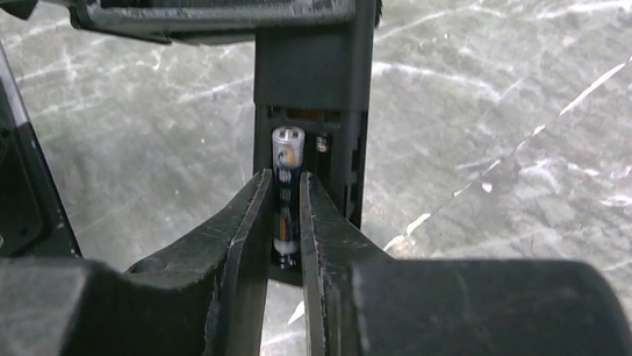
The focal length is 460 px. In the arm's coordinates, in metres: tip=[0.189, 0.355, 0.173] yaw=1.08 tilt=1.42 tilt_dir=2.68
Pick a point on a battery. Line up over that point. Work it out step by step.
Battery: at (287, 140)
Going straight down, the gripper lands at: (286, 183)
Offset right in the image ≈ 0.004 m
Offset up in the image ≈ 0.009 m
Image right, in the arm's axes = (cos(yaw), sin(yaw)) = (cos(1.08), sin(1.08)) = (0.471, 0.882)
Image up, in the arm's axes = (-sin(yaw), cos(yaw)) = (-0.882, 0.471)
Move = offset right × image right + offset up × image up = 0.004 × (0.471, 0.882) + 0.009 × (-0.882, 0.471) = (-0.006, 0.008) m
New position = tip + move = (0.189, 0.355) + (-0.006, 0.008) = (0.183, 0.363) m
Length of the move = √((-0.006)² + 0.008²) = 0.010 m
Lined up already (within 0.02 m)? 0.010 < 0.02, so yes
